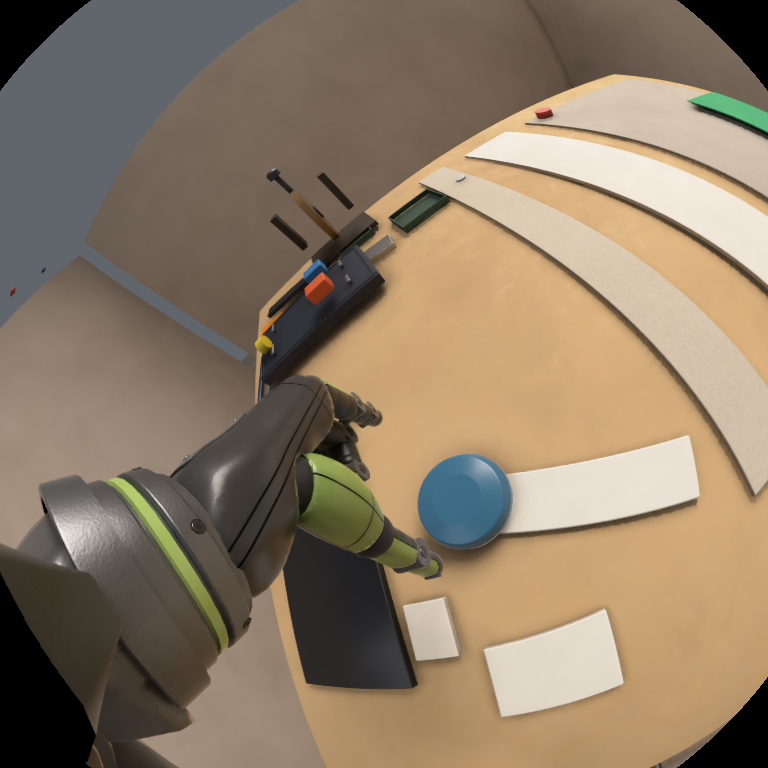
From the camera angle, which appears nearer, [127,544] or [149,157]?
[127,544]

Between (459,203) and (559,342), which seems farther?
(459,203)

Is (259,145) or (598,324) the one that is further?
(259,145)

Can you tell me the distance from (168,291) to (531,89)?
305.0cm

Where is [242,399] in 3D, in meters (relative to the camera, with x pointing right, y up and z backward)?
(-1.039, -0.114, -1.965)

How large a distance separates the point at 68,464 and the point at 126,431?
382 mm

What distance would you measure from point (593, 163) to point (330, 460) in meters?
0.674

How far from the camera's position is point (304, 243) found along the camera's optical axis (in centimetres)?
71.6

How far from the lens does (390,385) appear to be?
0.421 meters

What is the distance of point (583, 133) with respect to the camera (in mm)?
410

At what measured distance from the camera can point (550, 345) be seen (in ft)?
0.978

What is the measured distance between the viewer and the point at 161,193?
1.125m

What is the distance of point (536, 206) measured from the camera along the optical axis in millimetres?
391

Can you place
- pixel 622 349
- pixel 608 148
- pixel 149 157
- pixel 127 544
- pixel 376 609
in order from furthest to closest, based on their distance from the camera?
pixel 149 157
pixel 608 148
pixel 376 609
pixel 622 349
pixel 127 544

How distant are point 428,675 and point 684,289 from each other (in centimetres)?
52.8

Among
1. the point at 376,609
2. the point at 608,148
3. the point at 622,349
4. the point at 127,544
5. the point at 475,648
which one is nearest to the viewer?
the point at 127,544

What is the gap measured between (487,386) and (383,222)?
23.29 inches

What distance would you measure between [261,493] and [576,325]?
0.351 metres

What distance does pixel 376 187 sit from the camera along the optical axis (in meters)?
1.582

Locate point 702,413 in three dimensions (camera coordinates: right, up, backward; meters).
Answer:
(0.307, -0.028, -0.158)

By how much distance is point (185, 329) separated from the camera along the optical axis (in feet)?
5.956

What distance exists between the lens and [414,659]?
21.5cm

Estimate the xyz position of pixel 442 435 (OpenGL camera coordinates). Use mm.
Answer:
(69, -61, -335)
